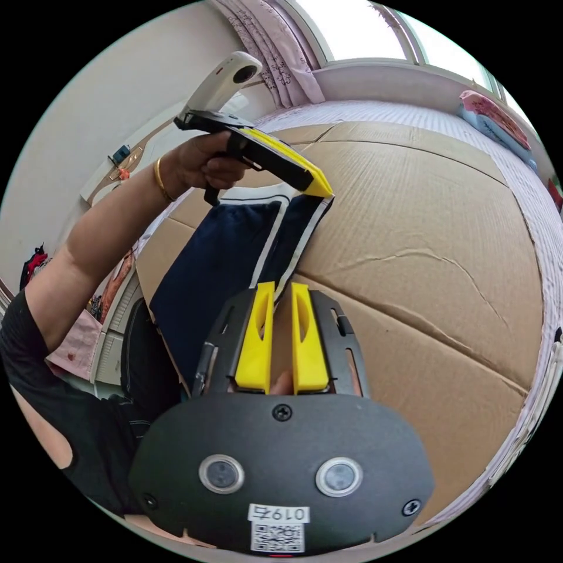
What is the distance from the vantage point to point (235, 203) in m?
0.315

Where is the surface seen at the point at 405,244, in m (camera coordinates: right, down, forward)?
(0.173, -0.058, 0.187)

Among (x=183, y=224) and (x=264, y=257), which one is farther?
(x=183, y=224)

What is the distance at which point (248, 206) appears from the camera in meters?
0.288

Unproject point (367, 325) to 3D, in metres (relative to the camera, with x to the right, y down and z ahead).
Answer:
(0.097, 0.045, 0.168)

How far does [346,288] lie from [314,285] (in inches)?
1.66

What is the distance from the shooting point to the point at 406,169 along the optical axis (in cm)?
24.8

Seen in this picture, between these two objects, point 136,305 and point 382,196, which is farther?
point 136,305

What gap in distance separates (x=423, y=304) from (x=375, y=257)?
0.087 metres

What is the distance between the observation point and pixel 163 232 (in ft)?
1.853

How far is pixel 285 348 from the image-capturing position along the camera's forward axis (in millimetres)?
193

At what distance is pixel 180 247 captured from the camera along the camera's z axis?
426 mm

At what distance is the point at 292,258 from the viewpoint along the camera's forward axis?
0.703 feet

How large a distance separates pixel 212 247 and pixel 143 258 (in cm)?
53.1

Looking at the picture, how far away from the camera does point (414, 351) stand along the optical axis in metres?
0.133

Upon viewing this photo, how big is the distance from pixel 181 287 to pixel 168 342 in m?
0.113

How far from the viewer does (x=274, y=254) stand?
0.222 m

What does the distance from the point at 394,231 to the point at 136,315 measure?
0.740m

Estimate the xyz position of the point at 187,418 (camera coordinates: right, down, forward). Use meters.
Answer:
(-0.032, 0.045, 0.039)

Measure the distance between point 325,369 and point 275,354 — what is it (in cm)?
14.1

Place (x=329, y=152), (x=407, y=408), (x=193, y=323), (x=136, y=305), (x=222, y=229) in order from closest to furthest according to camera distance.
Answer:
1. (x=407, y=408)
2. (x=193, y=323)
3. (x=222, y=229)
4. (x=329, y=152)
5. (x=136, y=305)

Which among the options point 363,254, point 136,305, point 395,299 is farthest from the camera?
point 136,305

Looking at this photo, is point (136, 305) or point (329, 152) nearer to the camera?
point (329, 152)
